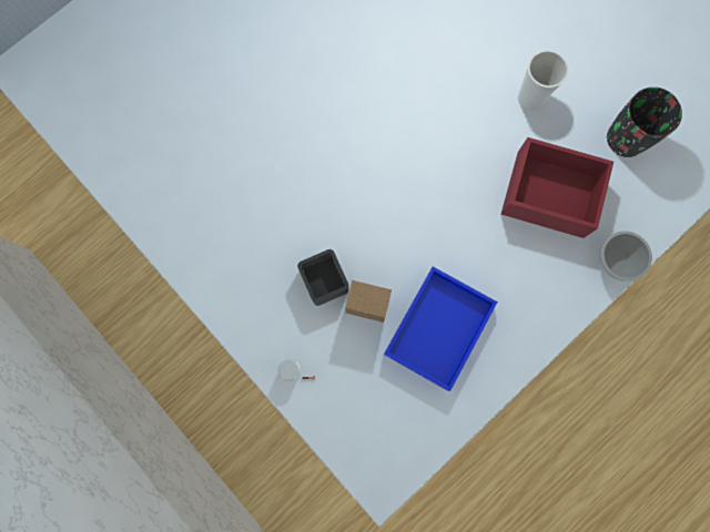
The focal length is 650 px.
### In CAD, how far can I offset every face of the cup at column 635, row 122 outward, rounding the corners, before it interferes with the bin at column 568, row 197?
approx. 4.4 cm

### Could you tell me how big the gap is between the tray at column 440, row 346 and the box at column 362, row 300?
approx. 2.6 cm

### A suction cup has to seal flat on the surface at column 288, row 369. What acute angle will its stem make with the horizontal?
approx. 90 degrees

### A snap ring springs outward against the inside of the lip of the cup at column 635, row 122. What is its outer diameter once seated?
approx. 8.4 cm

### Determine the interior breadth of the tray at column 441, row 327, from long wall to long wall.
approx. 11.2 cm

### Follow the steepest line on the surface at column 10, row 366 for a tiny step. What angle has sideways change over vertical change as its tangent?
approx. 0 degrees

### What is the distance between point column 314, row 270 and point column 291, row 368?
approx. 17.3 cm

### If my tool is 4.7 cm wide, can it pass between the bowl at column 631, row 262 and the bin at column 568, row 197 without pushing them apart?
nope

